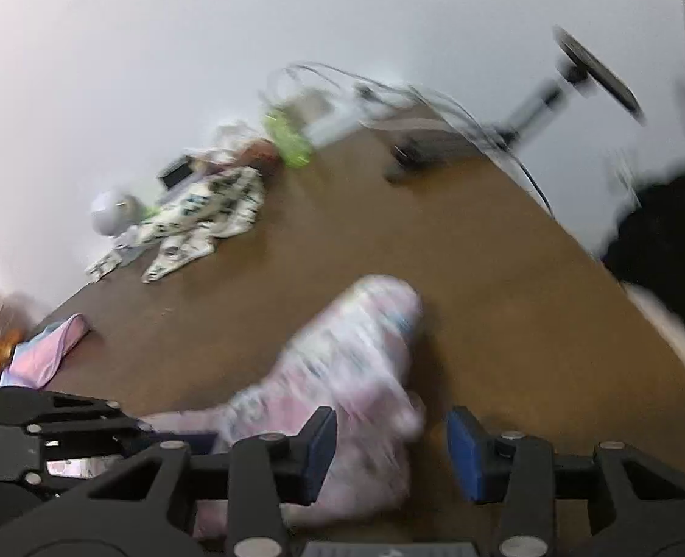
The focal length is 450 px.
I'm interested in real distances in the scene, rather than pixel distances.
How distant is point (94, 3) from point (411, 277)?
0.723m

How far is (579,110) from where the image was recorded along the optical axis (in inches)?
27.03

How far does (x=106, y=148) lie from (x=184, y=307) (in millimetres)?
464

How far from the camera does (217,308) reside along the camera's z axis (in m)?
0.396

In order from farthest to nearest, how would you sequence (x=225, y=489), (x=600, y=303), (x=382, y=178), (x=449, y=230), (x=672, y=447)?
(x=382, y=178), (x=449, y=230), (x=600, y=303), (x=672, y=447), (x=225, y=489)

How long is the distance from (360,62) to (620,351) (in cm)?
62.1

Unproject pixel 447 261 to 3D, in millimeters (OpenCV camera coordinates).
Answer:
(65, -11, 279)

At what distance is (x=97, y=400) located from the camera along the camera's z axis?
0.745ft

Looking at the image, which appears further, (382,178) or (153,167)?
(153,167)

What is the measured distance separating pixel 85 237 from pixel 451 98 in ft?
2.387

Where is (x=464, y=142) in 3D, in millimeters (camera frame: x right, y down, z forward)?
(108, -124, 387)

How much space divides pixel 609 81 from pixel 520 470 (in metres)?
0.319

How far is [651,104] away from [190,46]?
32.25 inches

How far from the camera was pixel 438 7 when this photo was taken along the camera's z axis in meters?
0.605

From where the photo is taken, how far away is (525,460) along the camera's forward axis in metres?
0.082

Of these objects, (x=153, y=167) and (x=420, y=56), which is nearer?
(x=420, y=56)

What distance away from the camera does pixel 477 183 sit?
1.124ft

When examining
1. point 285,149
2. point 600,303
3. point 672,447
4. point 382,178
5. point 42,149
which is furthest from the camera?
point 42,149

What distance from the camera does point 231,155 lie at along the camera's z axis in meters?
0.658

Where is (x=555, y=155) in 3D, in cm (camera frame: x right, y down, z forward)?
(37.7, -22.9, 73.3)

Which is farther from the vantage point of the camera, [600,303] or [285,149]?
[285,149]

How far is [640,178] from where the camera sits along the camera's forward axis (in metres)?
0.747

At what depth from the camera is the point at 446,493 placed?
160mm
